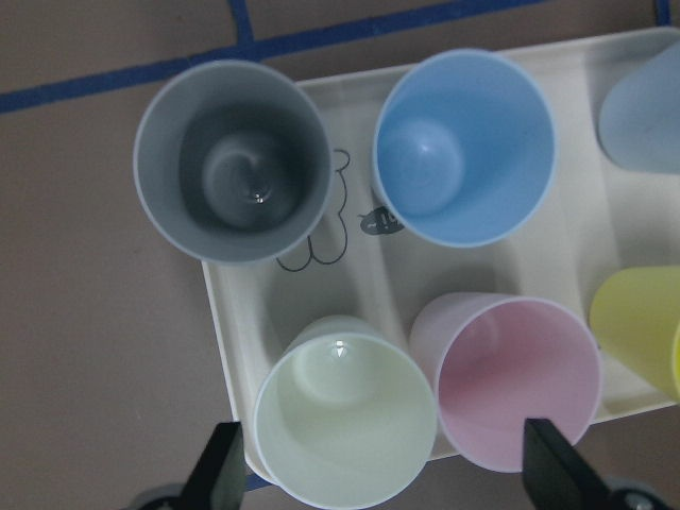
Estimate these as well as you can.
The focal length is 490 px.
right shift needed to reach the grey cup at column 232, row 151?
No.
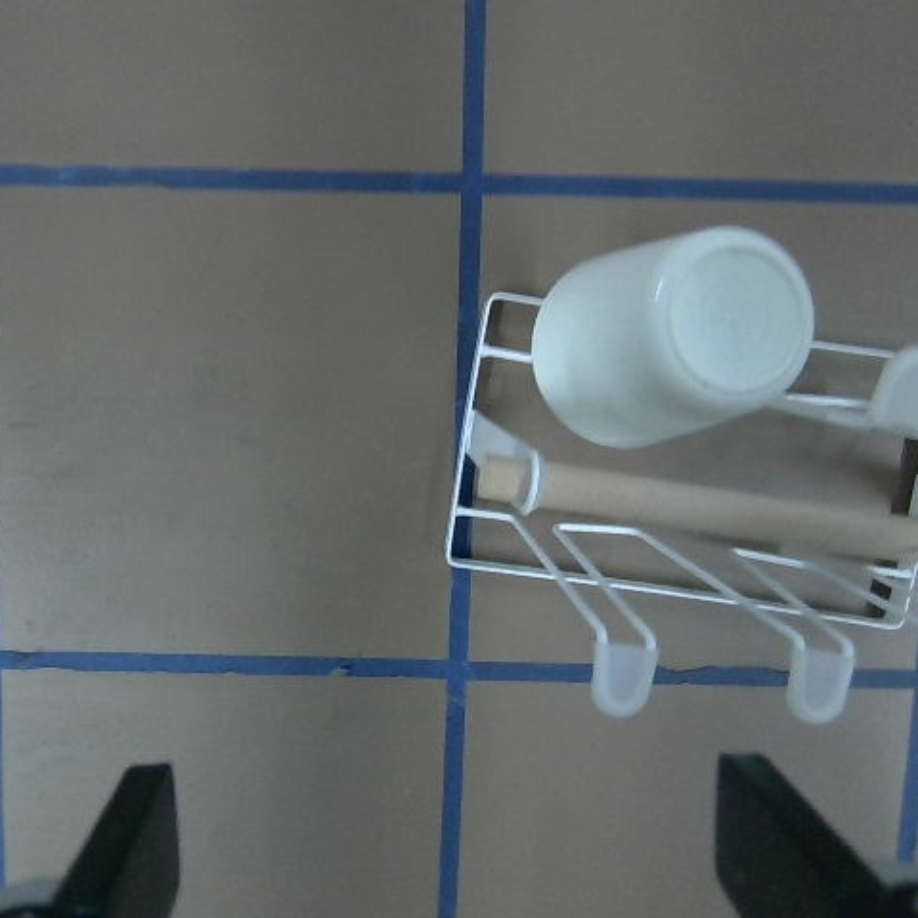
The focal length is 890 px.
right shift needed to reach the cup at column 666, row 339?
Yes.
